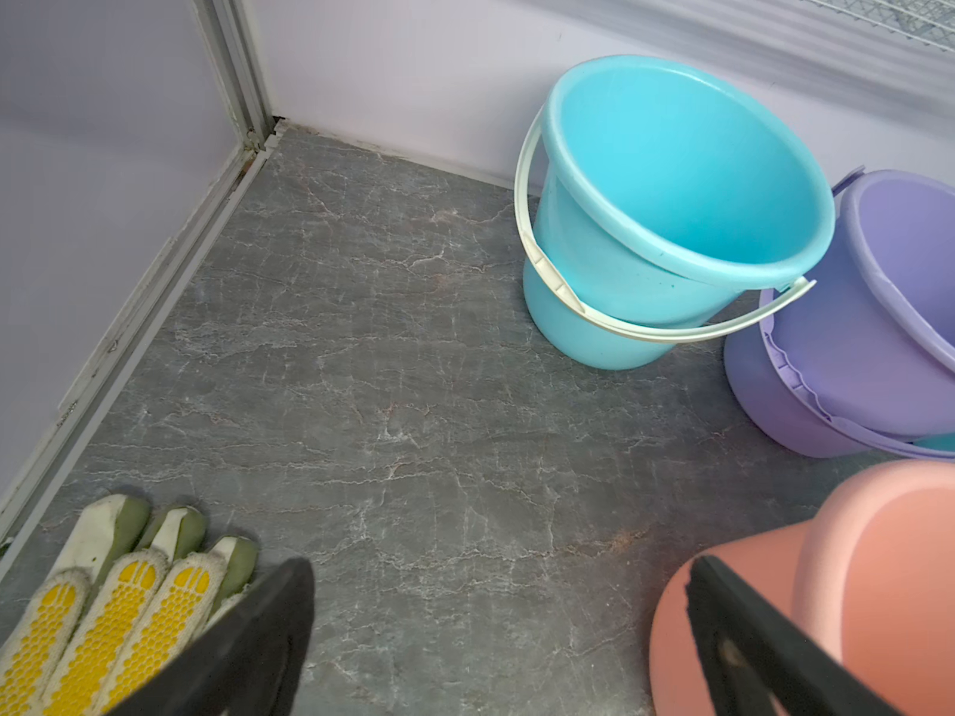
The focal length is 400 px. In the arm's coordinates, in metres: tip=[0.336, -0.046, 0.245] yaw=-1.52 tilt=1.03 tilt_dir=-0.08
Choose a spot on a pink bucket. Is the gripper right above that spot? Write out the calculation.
Pink bucket: at (938, 590)
Spot straight below the gripper: (427, 603)
Offset right in the picture ~ 0.273 m
Offset up in the picture ~ 0.003 m
Picture right, in the arm's axes = (cos(yaw), sin(yaw)) = (cos(-1.52), sin(-1.52)) = (0.051, -0.999)
Picture up, in the arm's axes = (-sin(yaw), cos(yaw)) = (0.999, 0.051)
Move = offset right * picture right + offset up * picture up = 0.273 * (0.051, -0.999) + 0.003 * (0.999, 0.051) = (0.017, -0.273) m
Target = tip + move = (0.336, -0.046) + (0.017, -0.273) = (0.353, -0.319) m
Length of the move = sqrt(0.017**2 + (-0.273)**2) = 0.274 m
Lined up (within 0.02 m)? 0.274 >= 0.02, so no
